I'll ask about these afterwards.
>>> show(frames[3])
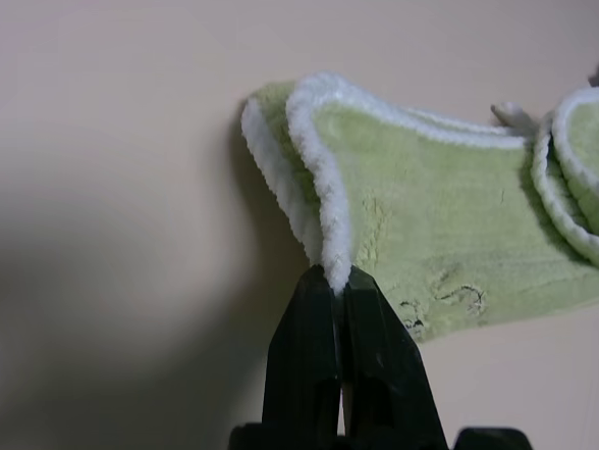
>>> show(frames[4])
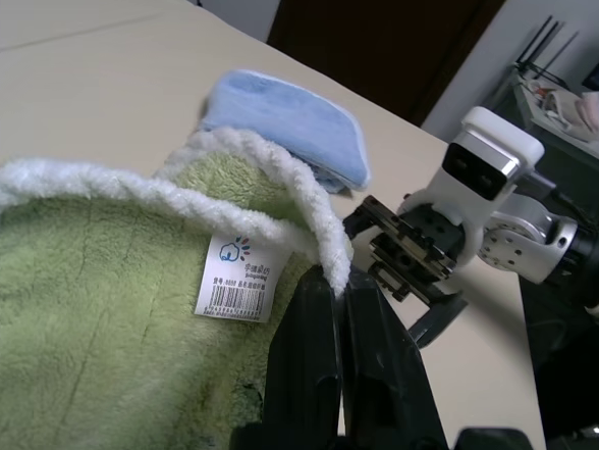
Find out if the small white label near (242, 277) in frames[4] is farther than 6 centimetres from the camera yes
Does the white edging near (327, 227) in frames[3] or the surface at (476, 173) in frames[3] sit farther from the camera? surface at (476, 173) in frames[3]
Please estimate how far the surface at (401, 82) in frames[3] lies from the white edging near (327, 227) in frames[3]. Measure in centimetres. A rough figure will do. 18
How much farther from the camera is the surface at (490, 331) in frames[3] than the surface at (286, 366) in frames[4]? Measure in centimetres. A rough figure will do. 14
